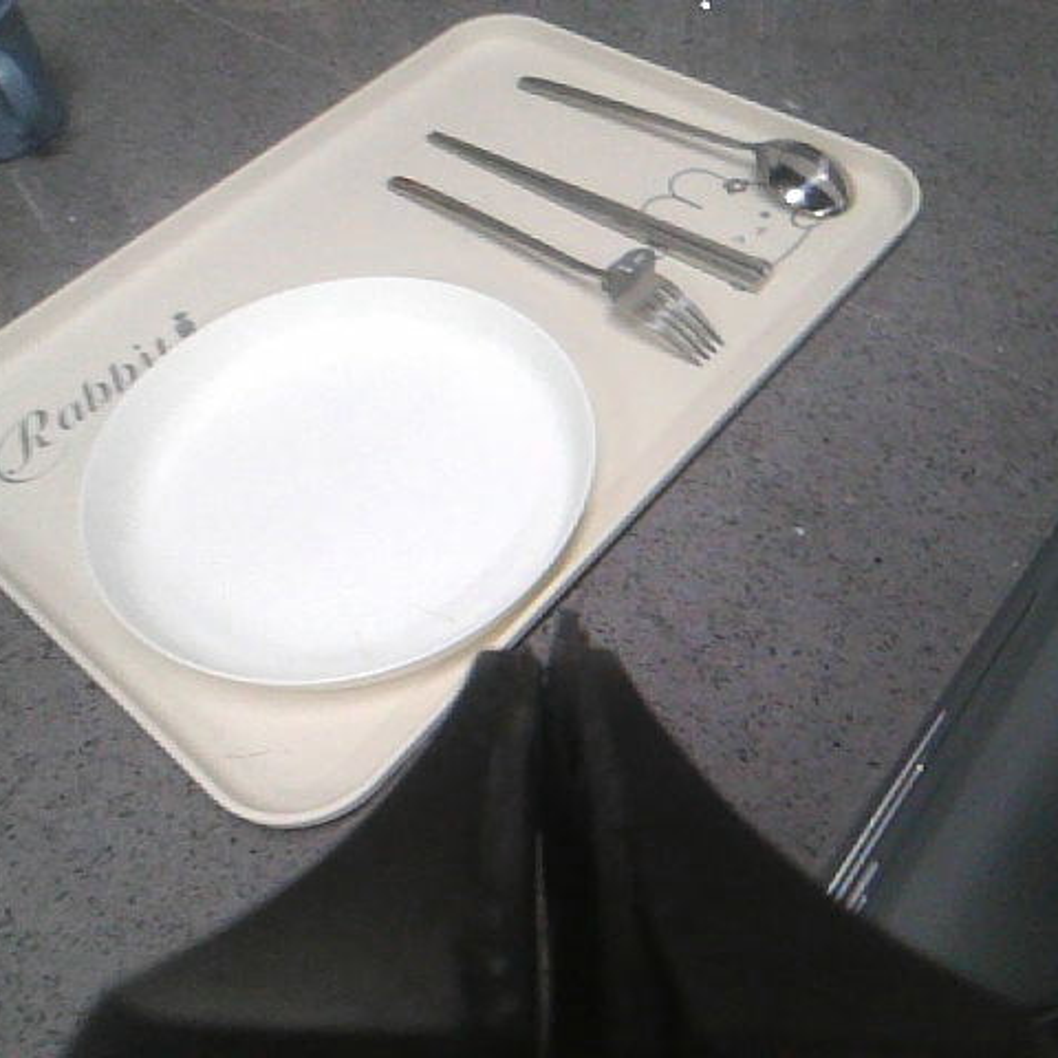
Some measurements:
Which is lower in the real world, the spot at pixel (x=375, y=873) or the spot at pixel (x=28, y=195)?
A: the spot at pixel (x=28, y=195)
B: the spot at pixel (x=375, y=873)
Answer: A
